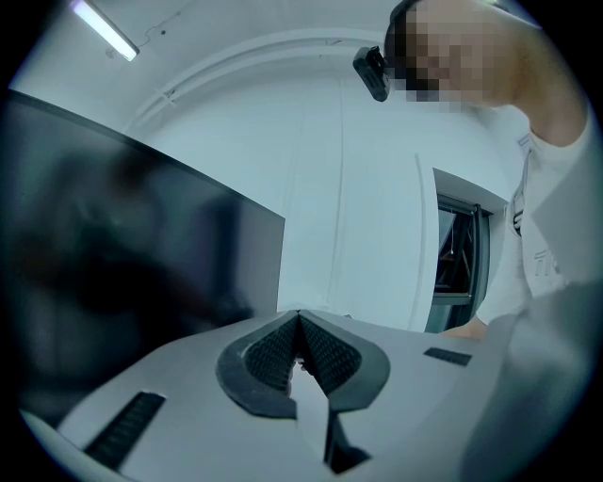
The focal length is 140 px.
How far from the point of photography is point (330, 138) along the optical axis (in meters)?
0.864

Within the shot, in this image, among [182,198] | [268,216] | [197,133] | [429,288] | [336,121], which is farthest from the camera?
[197,133]

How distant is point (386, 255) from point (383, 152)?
68.8 cm

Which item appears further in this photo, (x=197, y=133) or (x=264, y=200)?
(x=197, y=133)

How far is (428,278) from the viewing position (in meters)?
0.634

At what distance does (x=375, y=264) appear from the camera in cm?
74.0

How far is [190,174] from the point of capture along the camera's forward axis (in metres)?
0.120

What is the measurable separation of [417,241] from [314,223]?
62.6 cm

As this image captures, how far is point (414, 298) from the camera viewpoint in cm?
64.9

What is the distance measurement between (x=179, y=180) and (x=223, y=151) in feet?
4.235

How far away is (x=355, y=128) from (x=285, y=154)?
1.808 ft

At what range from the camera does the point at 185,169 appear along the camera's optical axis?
115 mm

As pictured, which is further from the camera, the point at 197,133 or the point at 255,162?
the point at 197,133

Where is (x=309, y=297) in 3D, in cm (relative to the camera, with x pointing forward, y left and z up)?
(80.0, -6.2, -33.6)

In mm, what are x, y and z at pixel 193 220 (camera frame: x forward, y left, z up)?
(132, 113, 22)

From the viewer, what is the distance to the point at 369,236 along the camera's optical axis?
2.499 ft

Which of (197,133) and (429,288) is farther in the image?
(197,133)

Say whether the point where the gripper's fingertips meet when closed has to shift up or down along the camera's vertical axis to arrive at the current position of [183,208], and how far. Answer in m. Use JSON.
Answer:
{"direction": "up", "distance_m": 0.086}

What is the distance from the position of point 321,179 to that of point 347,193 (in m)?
0.183

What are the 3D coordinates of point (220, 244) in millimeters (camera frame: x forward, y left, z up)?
(171, 101, -4)

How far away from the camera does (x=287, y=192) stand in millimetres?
885

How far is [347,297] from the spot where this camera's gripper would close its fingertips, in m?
0.750

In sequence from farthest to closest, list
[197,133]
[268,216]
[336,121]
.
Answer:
[197,133]
[336,121]
[268,216]

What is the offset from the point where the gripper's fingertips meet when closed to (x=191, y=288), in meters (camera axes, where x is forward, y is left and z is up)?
(0.021, 0.126, 0.001)

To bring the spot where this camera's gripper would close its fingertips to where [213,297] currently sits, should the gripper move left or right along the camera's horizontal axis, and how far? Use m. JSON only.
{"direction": "left", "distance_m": 0.117}

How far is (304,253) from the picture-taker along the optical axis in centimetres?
82.8

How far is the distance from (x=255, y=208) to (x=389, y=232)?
2.553 feet
